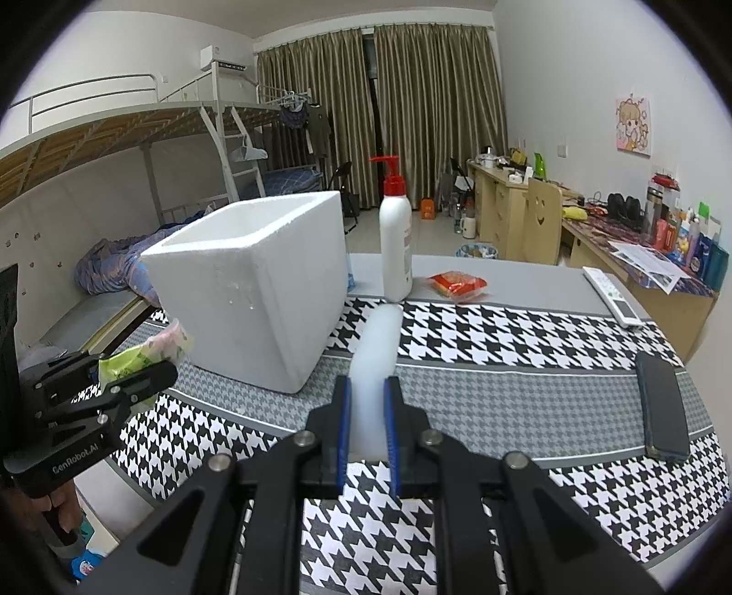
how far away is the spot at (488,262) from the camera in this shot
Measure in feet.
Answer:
1.6 ft
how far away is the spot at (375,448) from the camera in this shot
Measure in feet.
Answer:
0.4 ft
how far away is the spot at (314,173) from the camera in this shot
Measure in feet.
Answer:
10.9 ft
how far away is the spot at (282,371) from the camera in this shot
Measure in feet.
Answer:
0.8 ft
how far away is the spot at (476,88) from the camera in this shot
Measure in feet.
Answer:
8.2 ft
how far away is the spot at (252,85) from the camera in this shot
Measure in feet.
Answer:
9.3 ft
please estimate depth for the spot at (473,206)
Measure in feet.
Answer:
8.8 ft
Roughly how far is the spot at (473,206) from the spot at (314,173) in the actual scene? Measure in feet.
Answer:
6.7 ft
